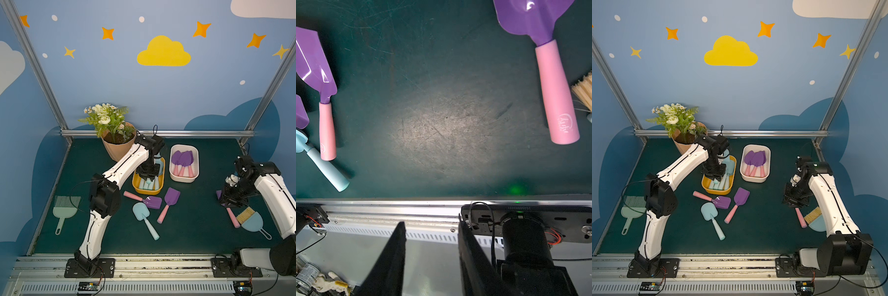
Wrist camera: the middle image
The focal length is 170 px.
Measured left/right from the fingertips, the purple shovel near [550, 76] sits 4.8 in right.
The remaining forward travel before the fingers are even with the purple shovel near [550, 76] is 4.5 in.
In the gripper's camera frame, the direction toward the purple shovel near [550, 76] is up.
